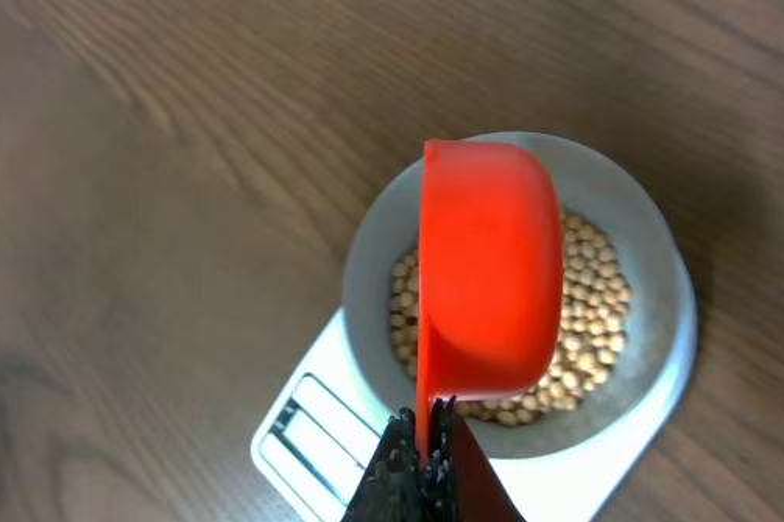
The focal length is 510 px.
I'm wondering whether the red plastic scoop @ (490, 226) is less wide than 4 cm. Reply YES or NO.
YES
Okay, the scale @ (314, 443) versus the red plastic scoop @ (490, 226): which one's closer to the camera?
red plastic scoop
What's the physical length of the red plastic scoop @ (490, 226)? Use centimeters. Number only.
5.3
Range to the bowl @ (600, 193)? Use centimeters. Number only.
18.8
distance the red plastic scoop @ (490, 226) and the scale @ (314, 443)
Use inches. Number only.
7.9
